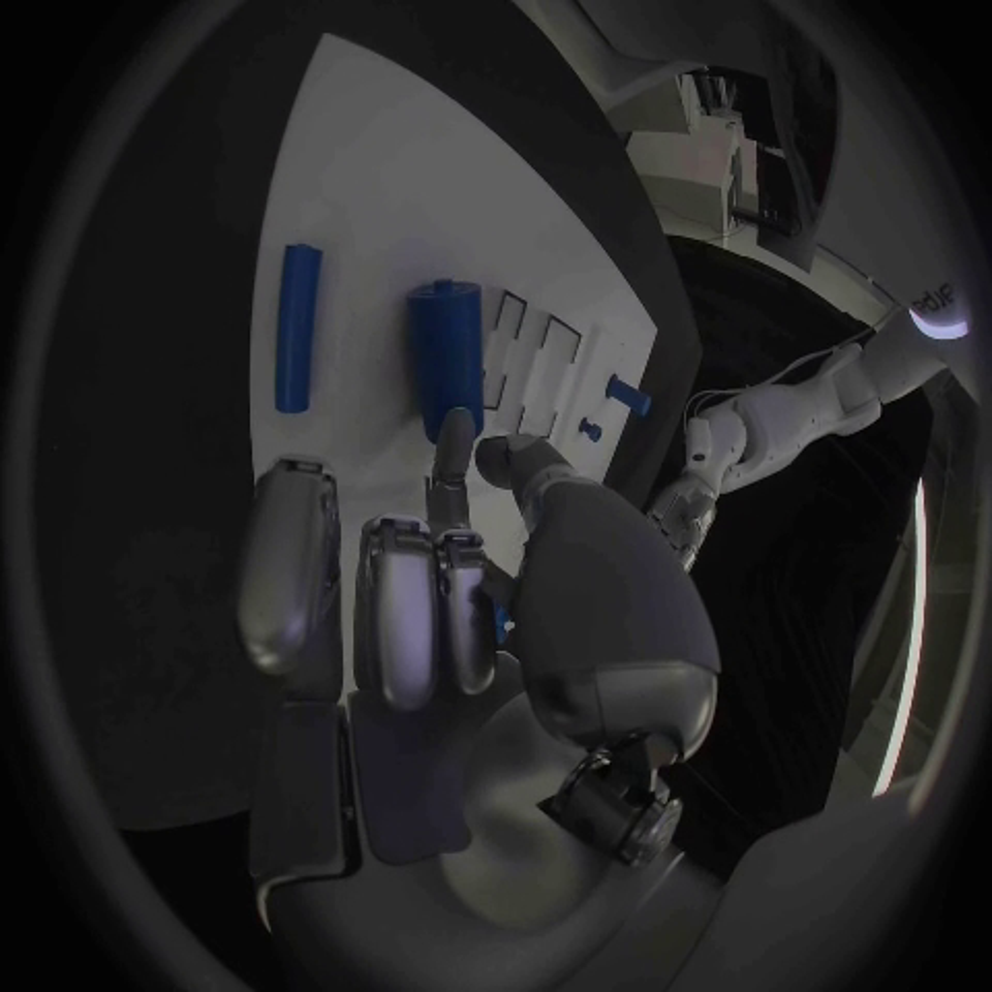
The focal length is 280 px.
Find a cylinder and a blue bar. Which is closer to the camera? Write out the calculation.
Cylinder: at (445, 315), depth ≈ 10.0 cm
Blue bar: at (300, 263), depth ≈ 7.0 cm
Comparison: 7.0 < 10.0
Closer to the camera: blue bar
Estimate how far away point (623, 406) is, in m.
0.310
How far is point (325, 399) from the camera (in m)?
0.110
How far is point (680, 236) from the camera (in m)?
1.000
